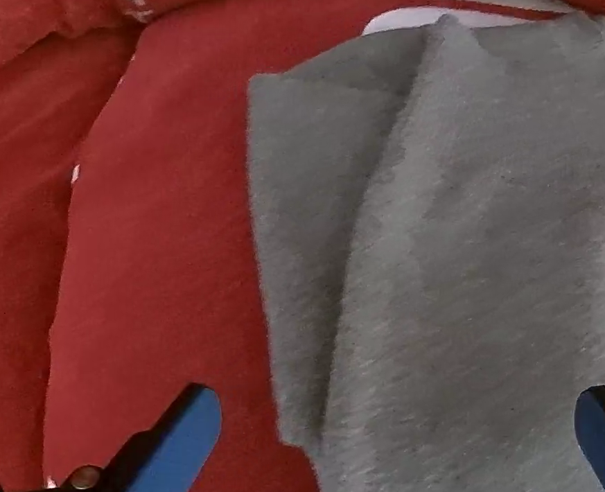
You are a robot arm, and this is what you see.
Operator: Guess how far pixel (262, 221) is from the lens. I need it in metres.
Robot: 0.175 m.
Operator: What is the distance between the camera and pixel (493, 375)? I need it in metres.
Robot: 0.143 m.
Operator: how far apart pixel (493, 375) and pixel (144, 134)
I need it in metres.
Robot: 0.215 m.
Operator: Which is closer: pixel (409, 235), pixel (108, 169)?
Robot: Pixel (409, 235).
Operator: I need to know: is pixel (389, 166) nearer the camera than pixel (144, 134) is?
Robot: Yes.
